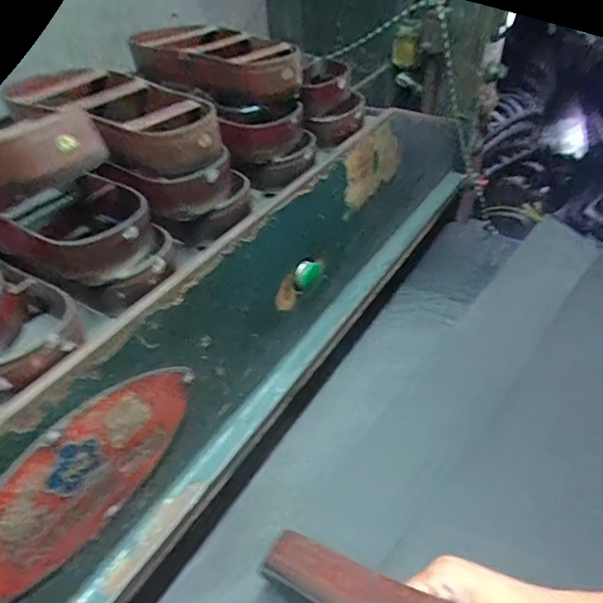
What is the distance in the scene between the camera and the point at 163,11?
58.21 inches

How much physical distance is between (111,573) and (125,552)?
0.019 meters

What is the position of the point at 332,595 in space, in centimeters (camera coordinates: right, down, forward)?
(2.4, 22.8, 37.1)

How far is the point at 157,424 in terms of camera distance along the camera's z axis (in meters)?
0.430

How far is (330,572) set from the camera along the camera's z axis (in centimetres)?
38.6

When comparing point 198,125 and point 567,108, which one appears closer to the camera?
point 198,125

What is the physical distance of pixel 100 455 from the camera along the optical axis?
1.257 feet

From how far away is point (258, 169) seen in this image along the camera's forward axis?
519 mm

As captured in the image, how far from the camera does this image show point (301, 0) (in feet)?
2.819

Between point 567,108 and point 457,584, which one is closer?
point 457,584

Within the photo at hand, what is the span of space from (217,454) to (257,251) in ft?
0.733

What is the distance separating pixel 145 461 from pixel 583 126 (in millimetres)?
1899

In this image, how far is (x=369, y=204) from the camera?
656 mm

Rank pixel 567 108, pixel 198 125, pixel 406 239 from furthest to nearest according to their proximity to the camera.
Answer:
pixel 567 108 > pixel 406 239 > pixel 198 125

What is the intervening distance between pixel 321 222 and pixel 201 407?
24.7 cm

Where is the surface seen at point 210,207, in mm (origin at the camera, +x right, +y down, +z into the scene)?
(-87, -89, 457)

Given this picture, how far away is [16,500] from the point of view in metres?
0.331

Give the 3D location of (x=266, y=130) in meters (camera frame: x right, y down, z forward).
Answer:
(-0.035, -0.172, 0.482)

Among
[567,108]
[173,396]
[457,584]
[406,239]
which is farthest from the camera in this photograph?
[567,108]

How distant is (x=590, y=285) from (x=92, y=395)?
1.007 meters

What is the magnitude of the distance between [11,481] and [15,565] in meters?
0.073

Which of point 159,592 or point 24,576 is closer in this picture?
point 24,576

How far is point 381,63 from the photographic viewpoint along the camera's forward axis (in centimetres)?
81.9
